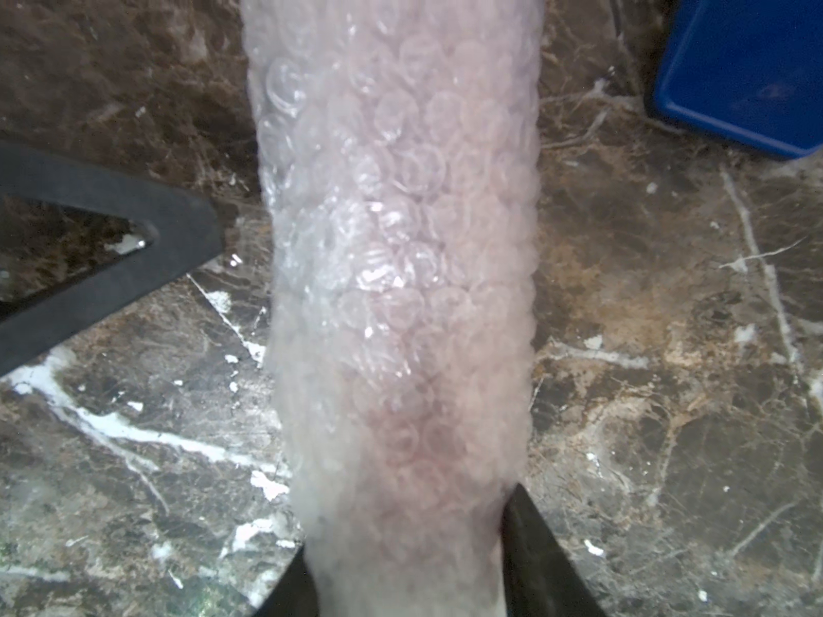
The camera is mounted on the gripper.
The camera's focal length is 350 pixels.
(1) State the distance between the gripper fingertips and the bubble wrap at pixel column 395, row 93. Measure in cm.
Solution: 9.3 centimetres
